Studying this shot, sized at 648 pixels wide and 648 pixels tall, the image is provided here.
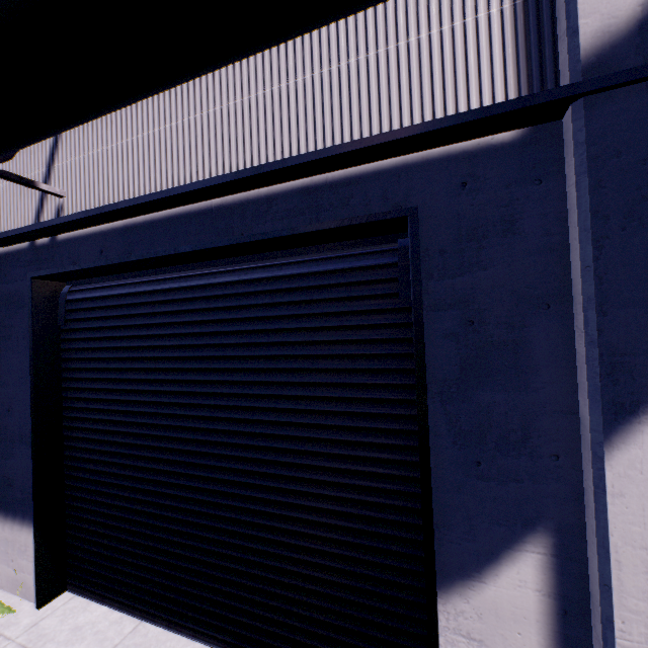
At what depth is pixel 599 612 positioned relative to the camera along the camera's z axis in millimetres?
2021

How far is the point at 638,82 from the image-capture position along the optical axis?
1.91m

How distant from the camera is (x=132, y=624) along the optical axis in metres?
3.98

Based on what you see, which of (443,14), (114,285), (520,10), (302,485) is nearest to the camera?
(520,10)

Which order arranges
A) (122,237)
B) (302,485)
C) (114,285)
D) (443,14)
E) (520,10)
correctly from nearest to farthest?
(520,10) < (443,14) < (302,485) < (122,237) < (114,285)

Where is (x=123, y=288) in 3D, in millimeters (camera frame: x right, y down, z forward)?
(-2607, -466, 4203)

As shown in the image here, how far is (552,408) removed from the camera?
2246mm

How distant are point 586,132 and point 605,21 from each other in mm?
661

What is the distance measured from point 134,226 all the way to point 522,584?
16.0 ft

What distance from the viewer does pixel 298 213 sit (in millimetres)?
2959

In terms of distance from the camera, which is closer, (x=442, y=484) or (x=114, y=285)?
(x=442, y=484)

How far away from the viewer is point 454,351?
2477 millimetres

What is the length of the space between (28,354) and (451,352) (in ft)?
17.6

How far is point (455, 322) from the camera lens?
2475mm

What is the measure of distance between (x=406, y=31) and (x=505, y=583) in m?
4.29

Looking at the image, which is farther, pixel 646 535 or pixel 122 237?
pixel 122 237

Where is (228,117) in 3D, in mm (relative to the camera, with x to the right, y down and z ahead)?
(-957, -2062, 3242)

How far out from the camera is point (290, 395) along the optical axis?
3.30 metres

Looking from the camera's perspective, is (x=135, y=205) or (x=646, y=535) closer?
(x=646, y=535)

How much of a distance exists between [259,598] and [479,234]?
13.6ft

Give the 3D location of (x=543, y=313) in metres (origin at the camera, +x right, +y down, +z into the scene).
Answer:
(1.53, -0.07, 2.27)

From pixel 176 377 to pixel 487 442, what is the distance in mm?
3306

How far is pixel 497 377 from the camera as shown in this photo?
2.37 metres
